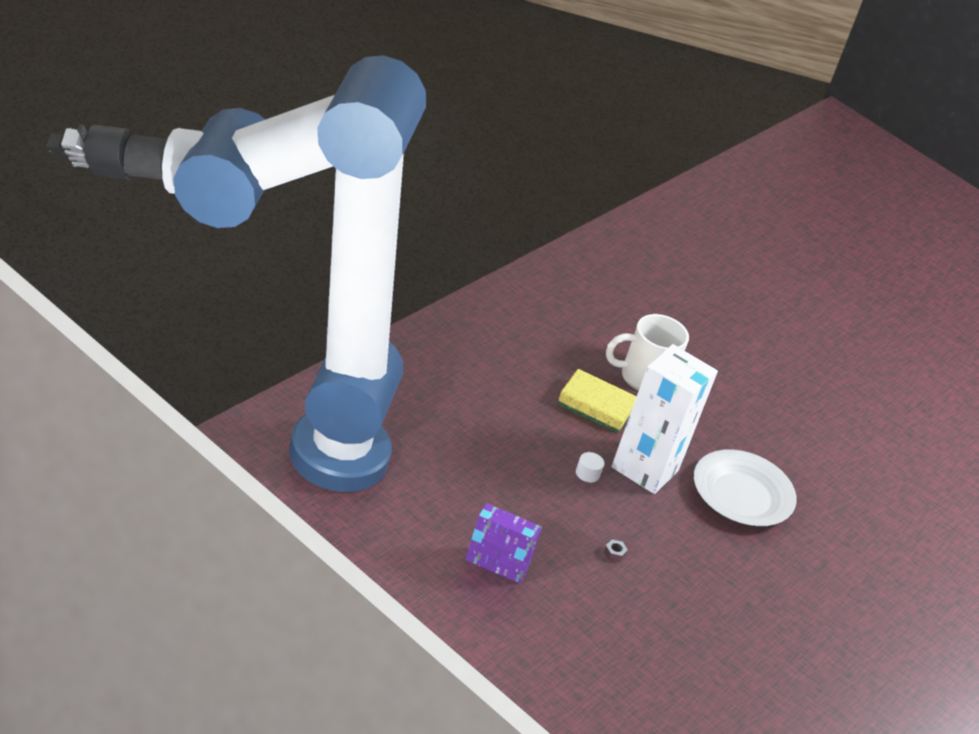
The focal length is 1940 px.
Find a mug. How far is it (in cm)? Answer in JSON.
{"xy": [647, 346], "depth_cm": 279.3}
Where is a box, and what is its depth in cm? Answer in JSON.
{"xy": [663, 418], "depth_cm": 260.8}
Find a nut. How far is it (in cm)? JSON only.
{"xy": [613, 554], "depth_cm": 255.7}
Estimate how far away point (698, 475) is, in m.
2.706
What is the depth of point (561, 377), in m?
2.827
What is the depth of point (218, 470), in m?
1.834
